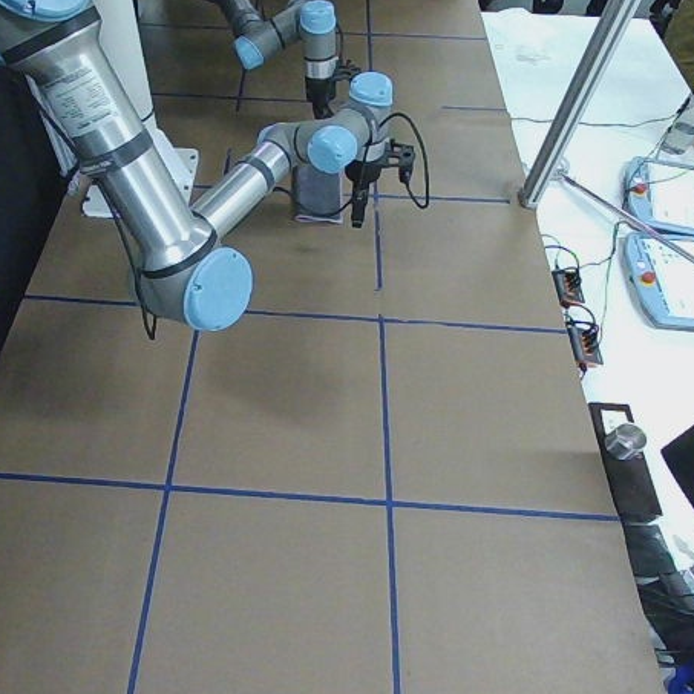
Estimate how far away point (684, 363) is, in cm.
129.3
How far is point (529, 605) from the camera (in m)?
0.911
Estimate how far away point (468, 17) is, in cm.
199.5
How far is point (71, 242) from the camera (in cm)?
136.1
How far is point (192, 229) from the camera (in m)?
0.747
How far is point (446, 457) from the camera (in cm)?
105.5
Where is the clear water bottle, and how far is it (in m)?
(682, 137), 1.626 m
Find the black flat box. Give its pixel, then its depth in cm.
(630, 483), 106.5 cm
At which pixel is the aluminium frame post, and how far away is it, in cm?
(592, 71), 112.9 cm
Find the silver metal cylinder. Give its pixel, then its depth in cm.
(625, 441), 108.7 cm
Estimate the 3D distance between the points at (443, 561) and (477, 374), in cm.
38.7
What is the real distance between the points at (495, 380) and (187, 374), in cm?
62.8
